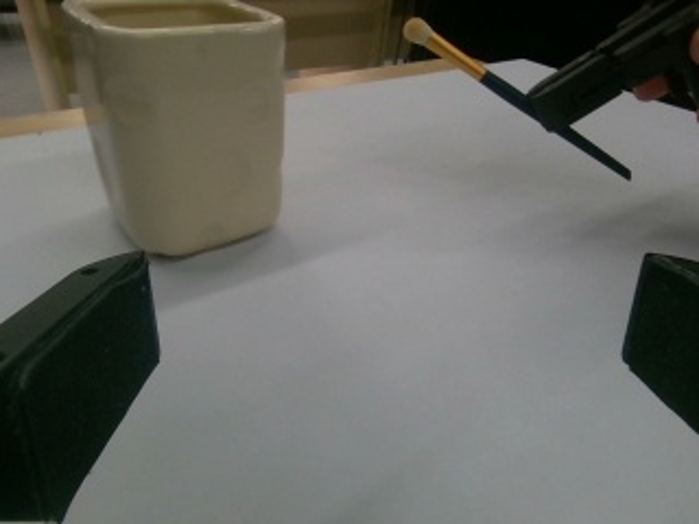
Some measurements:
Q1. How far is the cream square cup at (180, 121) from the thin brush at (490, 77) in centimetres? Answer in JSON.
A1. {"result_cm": 16.7}

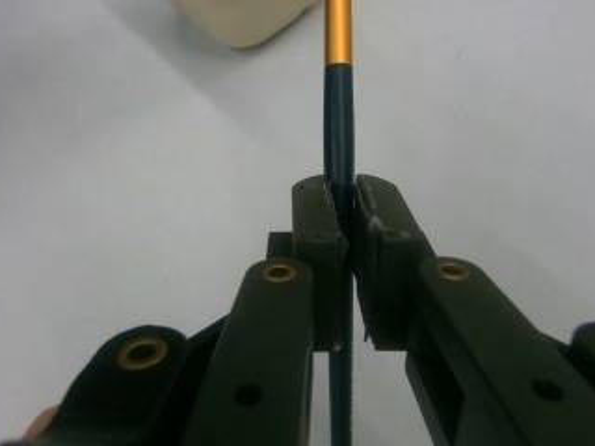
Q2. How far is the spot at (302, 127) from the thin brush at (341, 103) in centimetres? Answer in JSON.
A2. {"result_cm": 11.7}

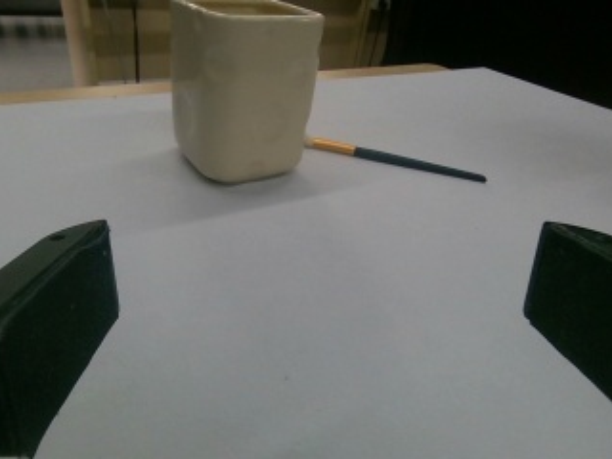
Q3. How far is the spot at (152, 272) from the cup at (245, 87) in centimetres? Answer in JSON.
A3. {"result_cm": 12.0}

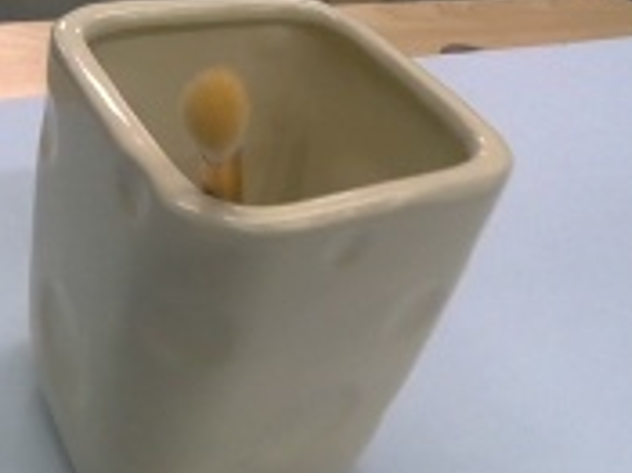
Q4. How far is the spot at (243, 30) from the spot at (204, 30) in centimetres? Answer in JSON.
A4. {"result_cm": 1.1}

